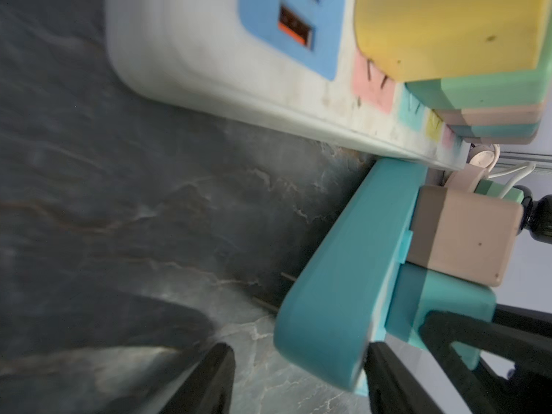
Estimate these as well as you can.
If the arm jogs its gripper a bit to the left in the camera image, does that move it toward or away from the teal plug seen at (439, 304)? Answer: away from
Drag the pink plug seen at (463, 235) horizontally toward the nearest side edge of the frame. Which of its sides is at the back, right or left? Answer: left
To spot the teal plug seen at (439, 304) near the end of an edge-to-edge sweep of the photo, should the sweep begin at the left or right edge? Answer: left
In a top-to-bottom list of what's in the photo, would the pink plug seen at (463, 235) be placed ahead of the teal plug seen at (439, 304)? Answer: yes
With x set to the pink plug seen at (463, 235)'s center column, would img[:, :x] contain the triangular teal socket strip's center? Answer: yes
